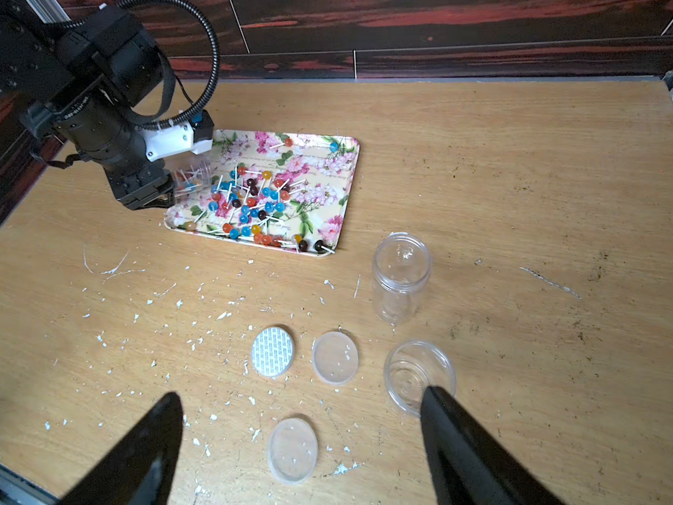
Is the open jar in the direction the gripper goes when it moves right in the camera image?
yes
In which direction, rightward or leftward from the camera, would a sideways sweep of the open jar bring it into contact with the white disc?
leftward
